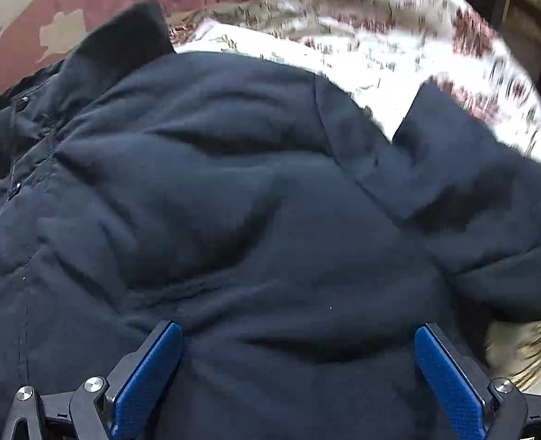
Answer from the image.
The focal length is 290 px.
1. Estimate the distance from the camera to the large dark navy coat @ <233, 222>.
Around 5.2 in
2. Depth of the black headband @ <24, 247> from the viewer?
I can't see the black headband here.
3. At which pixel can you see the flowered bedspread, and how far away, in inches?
<349, 46>, 19.4 in
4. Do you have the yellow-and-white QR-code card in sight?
No
